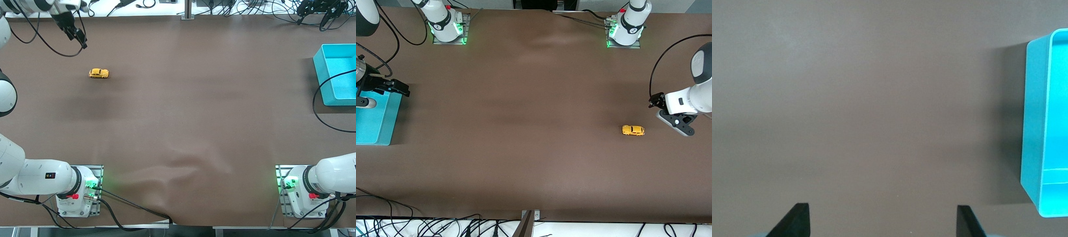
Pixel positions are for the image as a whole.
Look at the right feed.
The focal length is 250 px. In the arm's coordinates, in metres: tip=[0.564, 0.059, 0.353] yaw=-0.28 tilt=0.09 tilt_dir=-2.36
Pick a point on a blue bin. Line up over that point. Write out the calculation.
Blue bin: at (1035, 125)
Where the gripper would land: (902, 115)
Gap right in the picture ~ 0.243 m
Gap up in the picture ~ -0.011 m
Picture right, in the arm's axes = (cos(yaw), sin(yaw)) = (cos(-0.28), sin(-0.28)) = (0.961, -0.276)
Picture up, in the arm's axes = (-sin(yaw), cos(yaw)) = (0.276, 0.961)
Move = gap right * picture right + gap up * picture up = 0.243 * (0.961, -0.276) + (-0.011) * (0.276, 0.961) = (0.230, -0.078) m
Goal = tip + move = (0.564, 0.059) + (0.230, -0.078) = (0.794, -0.019) m
Length of the move = sqrt(0.230**2 + (-0.078)**2) = 0.243 m
Lined up before moving (within 0.02 m)? 0.243 >= 0.02, so no
